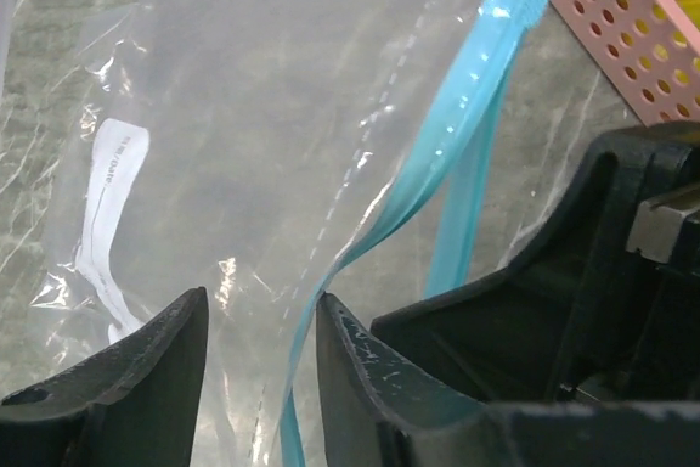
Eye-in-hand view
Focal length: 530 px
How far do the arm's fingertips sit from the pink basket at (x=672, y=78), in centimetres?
~23.1 centimetres
